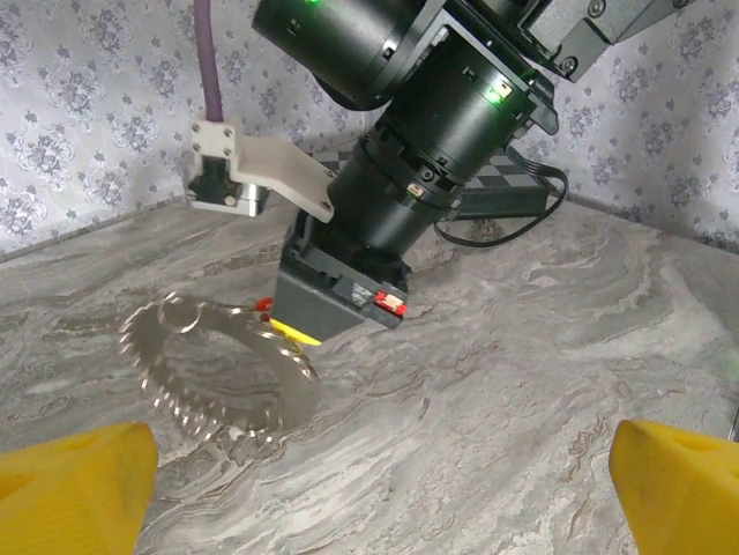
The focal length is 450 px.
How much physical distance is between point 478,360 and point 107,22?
60.5cm

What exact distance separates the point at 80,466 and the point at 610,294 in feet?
1.74

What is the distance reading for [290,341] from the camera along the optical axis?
0.27m

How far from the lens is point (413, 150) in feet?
0.69

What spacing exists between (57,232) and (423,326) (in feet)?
1.69

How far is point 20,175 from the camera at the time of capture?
0.55 metres

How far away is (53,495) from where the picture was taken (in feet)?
0.22

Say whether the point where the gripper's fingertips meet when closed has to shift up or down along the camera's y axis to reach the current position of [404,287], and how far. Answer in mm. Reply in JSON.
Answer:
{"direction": "up", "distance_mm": 30}

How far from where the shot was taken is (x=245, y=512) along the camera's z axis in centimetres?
30.0

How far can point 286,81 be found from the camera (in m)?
0.79

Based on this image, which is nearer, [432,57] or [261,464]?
[432,57]

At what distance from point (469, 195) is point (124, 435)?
22.99 inches

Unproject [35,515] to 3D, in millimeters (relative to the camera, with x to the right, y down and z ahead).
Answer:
(-48, 33, 63)

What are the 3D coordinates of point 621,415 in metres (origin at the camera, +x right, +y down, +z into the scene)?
(0.202, 0.112, 0.368)

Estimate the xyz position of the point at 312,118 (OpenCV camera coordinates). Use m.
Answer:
(-0.120, -0.306, 0.866)

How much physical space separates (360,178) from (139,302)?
366mm

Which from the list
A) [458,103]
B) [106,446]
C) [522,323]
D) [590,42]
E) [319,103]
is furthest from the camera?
[319,103]

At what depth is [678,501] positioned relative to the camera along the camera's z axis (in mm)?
74

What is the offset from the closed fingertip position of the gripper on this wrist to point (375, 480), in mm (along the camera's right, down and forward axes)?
(-1, 108, 228)

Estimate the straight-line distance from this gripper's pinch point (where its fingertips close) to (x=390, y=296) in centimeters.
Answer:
13.9

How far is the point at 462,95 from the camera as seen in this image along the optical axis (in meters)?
0.19

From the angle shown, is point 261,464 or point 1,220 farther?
point 1,220

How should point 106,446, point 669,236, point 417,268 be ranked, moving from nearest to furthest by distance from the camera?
1. point 106,446
2. point 417,268
3. point 669,236

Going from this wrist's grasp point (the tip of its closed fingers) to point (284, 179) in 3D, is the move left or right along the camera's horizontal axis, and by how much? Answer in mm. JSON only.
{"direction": "left", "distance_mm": 45}

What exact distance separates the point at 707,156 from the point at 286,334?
653 millimetres

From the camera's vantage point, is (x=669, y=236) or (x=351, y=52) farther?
(x=669, y=236)

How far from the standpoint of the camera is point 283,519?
0.30 meters
